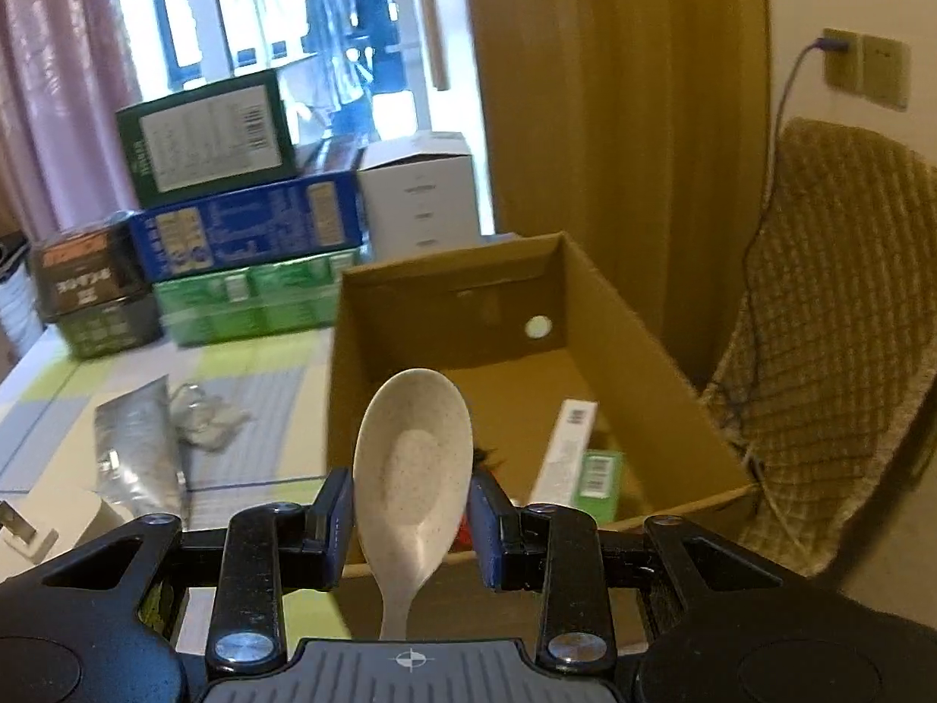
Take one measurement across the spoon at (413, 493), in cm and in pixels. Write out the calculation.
Actual size ≈ 6.0 cm
Edge pixels: (413, 369), (413, 599)
Size in the image = 599 − 369 = 230 px
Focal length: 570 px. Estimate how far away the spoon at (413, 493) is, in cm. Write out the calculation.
Distance = focal length × actual size ÷ size in the image = 570 × 6.0 ÷ 230 = 14.9 cm
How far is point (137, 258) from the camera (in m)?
0.69
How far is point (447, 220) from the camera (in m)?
0.65
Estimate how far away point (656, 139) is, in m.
0.79
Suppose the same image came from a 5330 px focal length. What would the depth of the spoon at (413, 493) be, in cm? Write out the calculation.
Distance = focal length × actual size ÷ size in the image = 5330 × 6.0 ÷ 230 = 139.0 cm
